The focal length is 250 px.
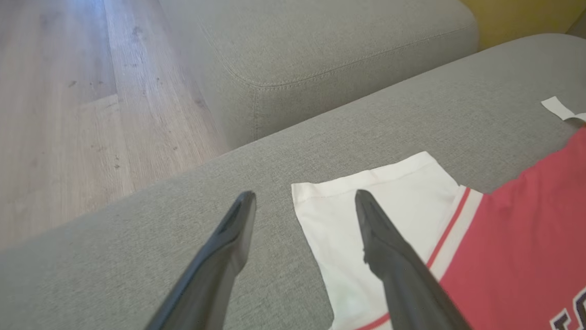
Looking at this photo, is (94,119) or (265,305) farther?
(94,119)

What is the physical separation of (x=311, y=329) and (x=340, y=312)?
23 mm

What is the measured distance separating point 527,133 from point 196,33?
543mm

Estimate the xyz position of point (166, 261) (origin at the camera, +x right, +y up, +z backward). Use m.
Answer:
(-0.101, -0.077, -0.200)

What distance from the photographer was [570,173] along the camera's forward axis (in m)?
0.218

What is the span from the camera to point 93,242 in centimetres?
22.0

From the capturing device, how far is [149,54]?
1.020 meters

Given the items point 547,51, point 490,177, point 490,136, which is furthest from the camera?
point 547,51

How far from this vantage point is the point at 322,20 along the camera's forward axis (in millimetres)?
437

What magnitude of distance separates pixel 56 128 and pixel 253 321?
3.237 ft

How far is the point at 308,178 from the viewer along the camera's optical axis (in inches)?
9.40

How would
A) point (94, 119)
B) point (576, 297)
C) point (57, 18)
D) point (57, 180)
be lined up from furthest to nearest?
point (57, 18), point (94, 119), point (57, 180), point (576, 297)

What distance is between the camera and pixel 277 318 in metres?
0.169

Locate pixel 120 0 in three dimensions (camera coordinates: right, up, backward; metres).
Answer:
(-0.874, 0.835, -1.309)

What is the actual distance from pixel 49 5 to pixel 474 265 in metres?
2.035

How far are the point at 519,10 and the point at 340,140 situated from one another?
1.808ft

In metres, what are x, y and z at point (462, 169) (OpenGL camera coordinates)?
(0.161, -0.004, -0.231)

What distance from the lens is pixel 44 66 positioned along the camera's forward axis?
1.003 m

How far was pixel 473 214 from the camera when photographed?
201 millimetres

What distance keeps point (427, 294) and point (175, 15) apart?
0.732 meters

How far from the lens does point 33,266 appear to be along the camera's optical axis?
0.212m

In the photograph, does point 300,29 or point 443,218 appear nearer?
point 443,218

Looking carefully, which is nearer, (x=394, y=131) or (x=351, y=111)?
(x=394, y=131)
